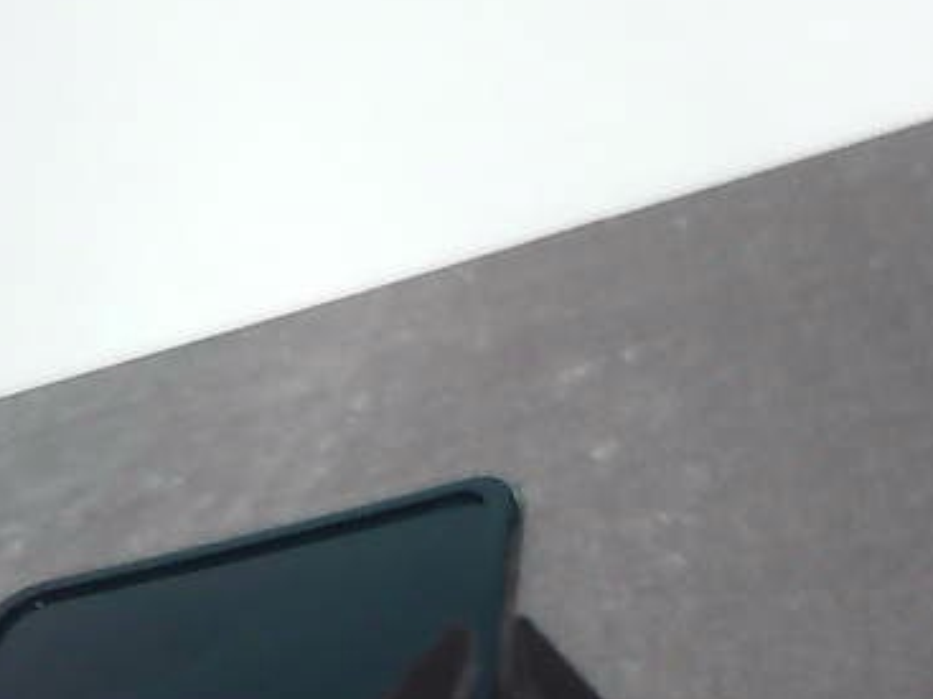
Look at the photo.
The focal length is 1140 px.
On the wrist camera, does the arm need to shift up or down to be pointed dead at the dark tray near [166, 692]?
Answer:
Down.
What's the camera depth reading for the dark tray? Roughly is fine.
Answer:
18 inches.
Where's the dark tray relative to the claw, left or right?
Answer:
Left.
